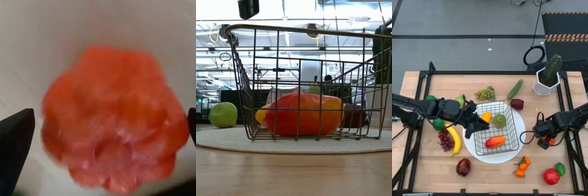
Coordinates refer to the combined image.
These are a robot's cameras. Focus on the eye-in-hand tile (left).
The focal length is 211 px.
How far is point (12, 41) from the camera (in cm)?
13.4
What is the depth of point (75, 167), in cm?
10.2
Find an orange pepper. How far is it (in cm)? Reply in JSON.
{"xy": [113, 118], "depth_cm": 9.0}
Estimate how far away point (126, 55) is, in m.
0.111
